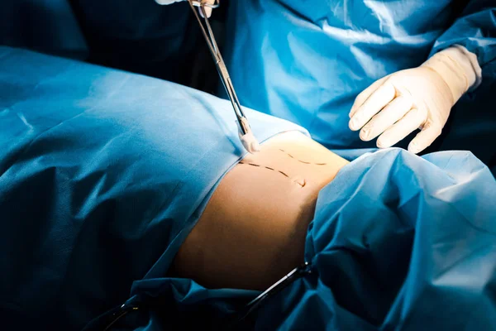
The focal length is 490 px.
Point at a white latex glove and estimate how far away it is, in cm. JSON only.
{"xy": [415, 100], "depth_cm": 74.5}
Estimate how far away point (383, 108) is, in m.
0.736
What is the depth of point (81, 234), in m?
0.565
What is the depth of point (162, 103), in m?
0.674
